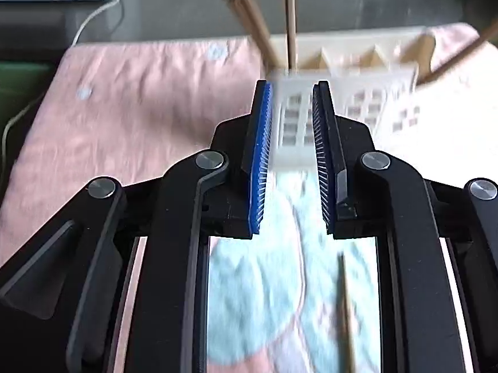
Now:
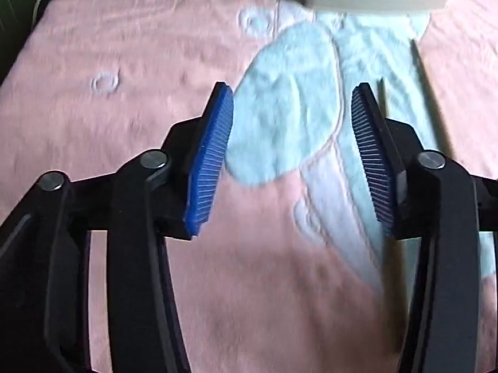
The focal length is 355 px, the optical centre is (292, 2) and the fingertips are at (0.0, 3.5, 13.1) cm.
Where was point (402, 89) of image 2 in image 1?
[363, 260]
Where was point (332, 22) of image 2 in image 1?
[292, 186]
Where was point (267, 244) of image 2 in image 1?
out of view
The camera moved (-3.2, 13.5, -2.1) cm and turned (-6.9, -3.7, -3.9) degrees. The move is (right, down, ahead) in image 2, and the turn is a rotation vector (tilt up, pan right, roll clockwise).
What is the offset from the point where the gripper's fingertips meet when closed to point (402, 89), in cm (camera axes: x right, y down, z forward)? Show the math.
Match in image 1: (363, 260)
Lens distortion: too large to triangulate
Estimated depth ≈ 31.2 cm
Right of the camera ≈ 10.3 cm
Down from the camera ≈ 8.0 cm
Offset = (right, down, depth) - fingertips = (10.3, 8.0, 31.2) - (0.0, 3.5, 13.1) = (10.3, 4.5, 18.1) cm
If I closed now, would that point be between the fingertips? no
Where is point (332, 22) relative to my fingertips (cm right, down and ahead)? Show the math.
Match in image 1: (292, 186)
Lens distortion: too large to triangulate
Estimated depth ≈ 38.8 cm
Right of the camera = (x - centre x) * depth / focal length = (332 - 292) * 38.8 / 355 = 4.4 cm
Down from the camera = (y - centre y) * depth / focal length = (22 - 2) * 38.8 / 355 = 2.2 cm
Offset = (right, down, depth) - fingertips = (4.4, 2.2, 38.8) - (0.0, 3.5, 13.1) = (4.4, -1.3, 25.7) cm
If I closed now, would that point be between the fingertips? no
